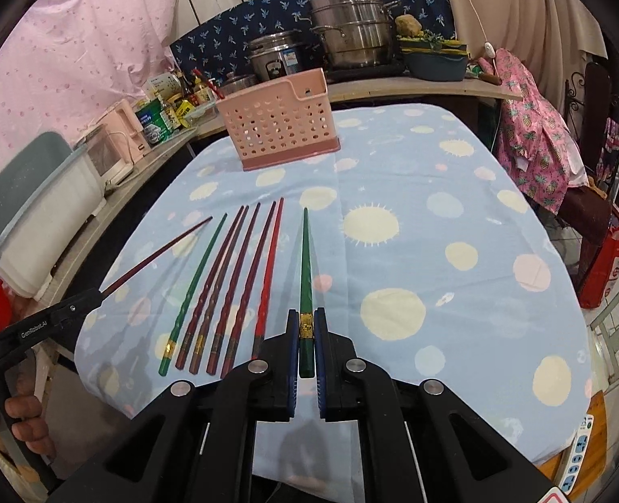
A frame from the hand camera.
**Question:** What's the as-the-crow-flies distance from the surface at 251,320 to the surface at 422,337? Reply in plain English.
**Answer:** 5.9 inches

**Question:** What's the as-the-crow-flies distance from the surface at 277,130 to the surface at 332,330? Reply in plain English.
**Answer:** 13.1 inches

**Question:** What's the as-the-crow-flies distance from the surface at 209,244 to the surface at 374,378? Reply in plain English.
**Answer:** 11.7 inches

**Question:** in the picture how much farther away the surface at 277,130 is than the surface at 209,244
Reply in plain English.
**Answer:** by 2.7 inches

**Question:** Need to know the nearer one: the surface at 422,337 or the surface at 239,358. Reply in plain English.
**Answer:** Pretty sure it's the surface at 422,337.

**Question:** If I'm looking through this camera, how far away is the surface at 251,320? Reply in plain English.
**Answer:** Looks like 8.8 inches.

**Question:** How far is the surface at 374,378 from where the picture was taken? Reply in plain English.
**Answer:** Roughly 2.5 inches from the viewpoint.

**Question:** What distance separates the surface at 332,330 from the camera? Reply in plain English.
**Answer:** It's about 7.8 inches away.

